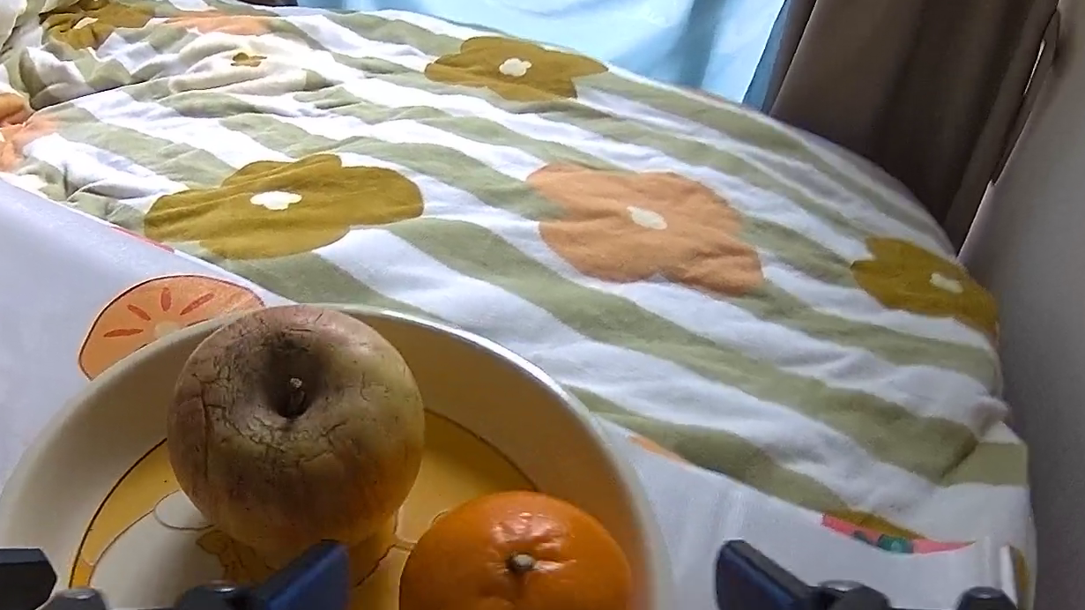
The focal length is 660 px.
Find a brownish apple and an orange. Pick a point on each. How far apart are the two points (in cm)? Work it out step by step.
Brownish apple: pixel (295, 422), depth ≈ 15.6 cm
Orange: pixel (516, 590), depth ≈ 14.1 cm
Difference across the image ≈ 6.6 cm
Depth difference = 15.6 − 14.1 = 1.5 cm
Straight-line distance = √(difference across the image² + depth difference²) = √(6.6² + 1.5²) = 6.8 cm
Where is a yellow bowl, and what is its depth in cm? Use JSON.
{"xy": [94, 494], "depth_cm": 17.9}
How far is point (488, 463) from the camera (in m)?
0.22
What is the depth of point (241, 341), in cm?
16.0
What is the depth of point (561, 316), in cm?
58.2
